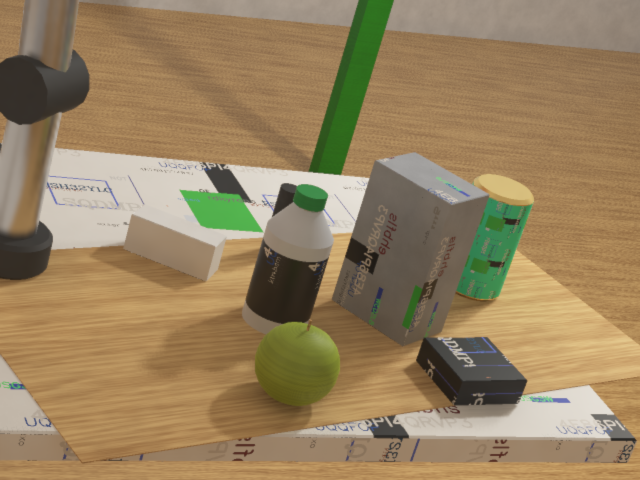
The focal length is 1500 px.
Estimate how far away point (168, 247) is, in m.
1.462
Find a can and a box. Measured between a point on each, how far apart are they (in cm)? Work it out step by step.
Can: at (495, 237), depth ≈ 155.4 cm
Box: at (409, 247), depth ≈ 142.8 cm
Difference across the image ≈ 9.7 cm
Depth difference = 155.4 − 142.8 = 12.6 cm
Total distance = √(difference across the image² + depth difference²) = √(9.7² + 12.6²) = 15.9 cm
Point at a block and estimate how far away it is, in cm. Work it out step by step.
Location: (174, 242)
Opposite edges: (129, 225), (219, 259)
Apparent size = √((219 − 129)² + (259 − 225)²) = 96 px
Actual size ≈ 9.4 cm
Depth = focal length × actual size / apparent size = 1500 × 9.4 / 96 = 146.9 cm
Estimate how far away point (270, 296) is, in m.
1.388
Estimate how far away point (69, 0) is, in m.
1.275
